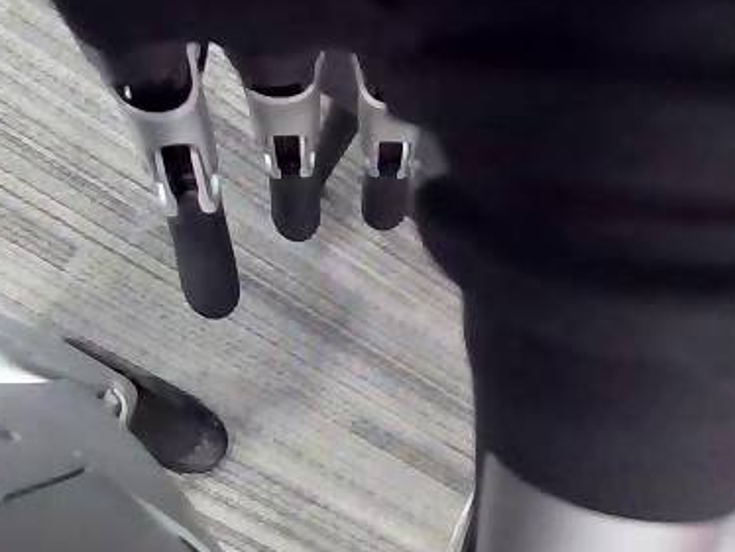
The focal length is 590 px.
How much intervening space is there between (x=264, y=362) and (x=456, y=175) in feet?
1.741

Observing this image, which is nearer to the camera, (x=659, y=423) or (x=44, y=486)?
(x=659, y=423)

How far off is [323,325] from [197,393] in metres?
0.137

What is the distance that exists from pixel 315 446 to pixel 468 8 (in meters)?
0.565

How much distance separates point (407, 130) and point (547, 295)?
10.5cm

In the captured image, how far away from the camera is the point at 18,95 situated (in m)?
0.535

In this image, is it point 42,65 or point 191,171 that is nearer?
point 191,171

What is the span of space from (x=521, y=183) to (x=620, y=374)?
2.3 centimetres

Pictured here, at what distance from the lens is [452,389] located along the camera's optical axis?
636 mm

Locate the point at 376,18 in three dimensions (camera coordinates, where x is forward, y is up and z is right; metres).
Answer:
(0.067, 0.029, 0.001)

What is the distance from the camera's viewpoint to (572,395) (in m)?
0.067

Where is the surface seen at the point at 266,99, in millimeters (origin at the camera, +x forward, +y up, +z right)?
(139, 41, -24)

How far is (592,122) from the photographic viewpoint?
0.055 metres

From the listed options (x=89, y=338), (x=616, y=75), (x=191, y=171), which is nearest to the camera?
(x=616, y=75)

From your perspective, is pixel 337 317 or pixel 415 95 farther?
pixel 337 317

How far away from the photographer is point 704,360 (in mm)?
60

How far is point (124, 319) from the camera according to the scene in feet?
1.777

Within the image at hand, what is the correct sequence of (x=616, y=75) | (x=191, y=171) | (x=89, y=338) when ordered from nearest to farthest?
(x=616, y=75) < (x=191, y=171) < (x=89, y=338)

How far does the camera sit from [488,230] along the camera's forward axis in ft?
0.215

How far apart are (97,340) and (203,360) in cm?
9.4

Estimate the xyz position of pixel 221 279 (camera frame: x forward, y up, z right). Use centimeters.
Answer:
(16.2, -0.1, -4.0)

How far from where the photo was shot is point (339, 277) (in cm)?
61.0

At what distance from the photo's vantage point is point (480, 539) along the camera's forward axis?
3.45 inches
